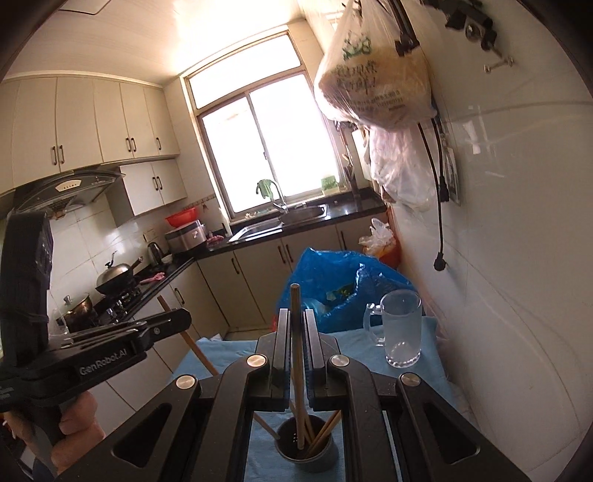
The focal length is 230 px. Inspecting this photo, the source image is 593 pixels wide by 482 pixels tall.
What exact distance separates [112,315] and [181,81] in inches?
87.79

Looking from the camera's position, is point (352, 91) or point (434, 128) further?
point (434, 128)

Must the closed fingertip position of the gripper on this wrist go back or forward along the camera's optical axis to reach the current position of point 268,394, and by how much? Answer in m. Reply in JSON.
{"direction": "back", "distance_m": 0.064}

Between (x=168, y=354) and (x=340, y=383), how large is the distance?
1506 millimetres

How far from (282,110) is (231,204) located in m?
1.046

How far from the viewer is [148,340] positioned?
0.400ft

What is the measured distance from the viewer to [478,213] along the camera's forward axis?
312mm

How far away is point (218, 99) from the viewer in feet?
5.723

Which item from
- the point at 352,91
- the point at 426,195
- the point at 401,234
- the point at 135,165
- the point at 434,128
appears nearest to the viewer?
the point at 352,91

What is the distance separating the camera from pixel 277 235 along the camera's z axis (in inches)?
59.35

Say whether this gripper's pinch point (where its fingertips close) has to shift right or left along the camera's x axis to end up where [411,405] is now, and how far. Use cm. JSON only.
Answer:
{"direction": "right", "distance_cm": 3.4}

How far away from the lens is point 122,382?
0.805m

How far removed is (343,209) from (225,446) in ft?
5.115

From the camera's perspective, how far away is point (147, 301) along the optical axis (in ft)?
3.788

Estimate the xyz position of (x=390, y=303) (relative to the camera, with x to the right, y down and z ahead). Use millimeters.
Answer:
(188, 89, 404)

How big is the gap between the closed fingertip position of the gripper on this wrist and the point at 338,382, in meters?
0.062

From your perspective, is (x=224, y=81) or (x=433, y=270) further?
(x=224, y=81)

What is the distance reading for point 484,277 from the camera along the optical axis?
1.072 ft

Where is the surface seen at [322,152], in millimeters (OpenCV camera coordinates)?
(265, -909, 1825)

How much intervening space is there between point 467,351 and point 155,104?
2.732 meters

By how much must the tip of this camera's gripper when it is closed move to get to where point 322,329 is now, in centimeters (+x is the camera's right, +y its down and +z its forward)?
(8.5, 17.3, 49.9)

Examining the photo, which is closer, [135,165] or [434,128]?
[434,128]

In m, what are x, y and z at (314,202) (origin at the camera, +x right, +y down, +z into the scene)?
(0.185, -0.457, 1.875)

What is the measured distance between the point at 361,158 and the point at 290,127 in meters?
0.733

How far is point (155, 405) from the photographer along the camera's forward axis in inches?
1.94

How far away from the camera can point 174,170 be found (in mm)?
1925

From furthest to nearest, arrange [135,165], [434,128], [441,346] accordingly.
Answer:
[135,165]
[441,346]
[434,128]
